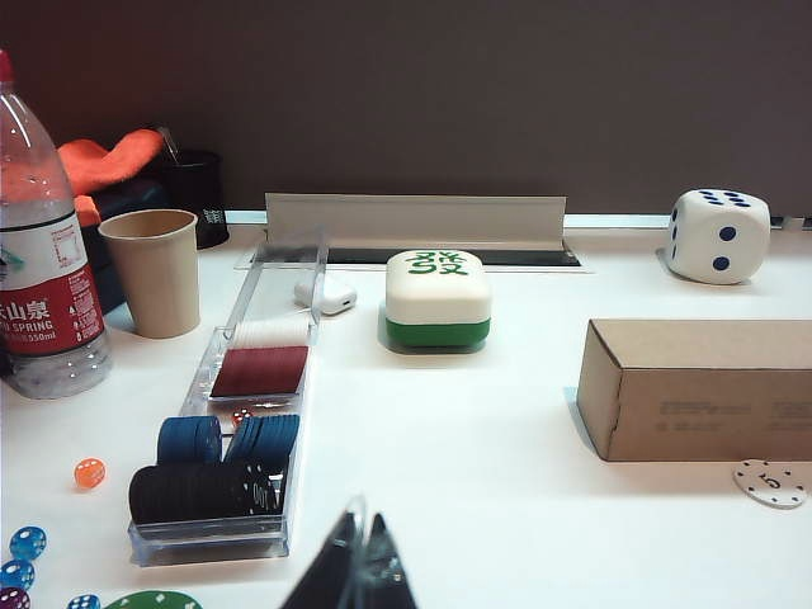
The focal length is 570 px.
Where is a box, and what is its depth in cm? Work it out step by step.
Position in the image: (697, 387)
Endpoints: (694, 320), (694, 461)
Size in the image = 461 - 320 = 141 px
Real size ≈ 9.0 cm
Depth = focal length * real size / size in the image = 570 * 9.0 / 141 = 36.4 cm
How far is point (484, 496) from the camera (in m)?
0.330
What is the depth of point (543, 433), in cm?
38.2
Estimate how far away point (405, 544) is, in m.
0.299
